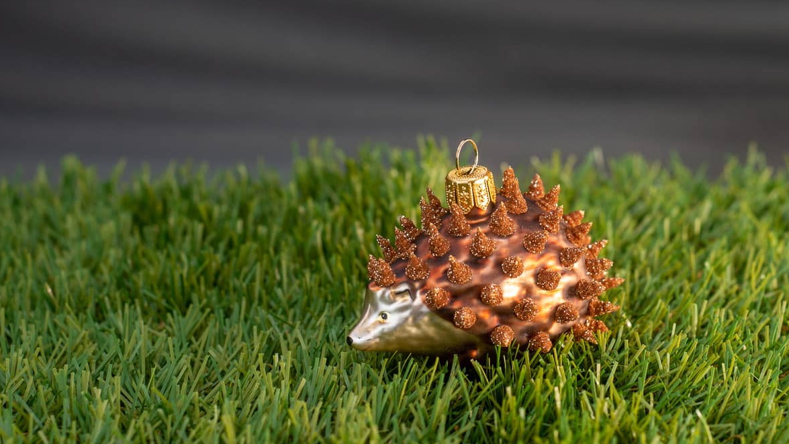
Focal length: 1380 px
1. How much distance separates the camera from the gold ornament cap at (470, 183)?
42.9 cm
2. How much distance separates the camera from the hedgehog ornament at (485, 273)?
42.0 cm
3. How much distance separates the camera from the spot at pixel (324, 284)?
51.1 cm
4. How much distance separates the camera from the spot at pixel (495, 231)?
42.5 cm
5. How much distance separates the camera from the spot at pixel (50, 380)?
44.5 cm
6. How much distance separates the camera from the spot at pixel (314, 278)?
51.0 cm
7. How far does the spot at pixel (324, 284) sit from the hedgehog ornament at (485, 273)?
10.9 cm
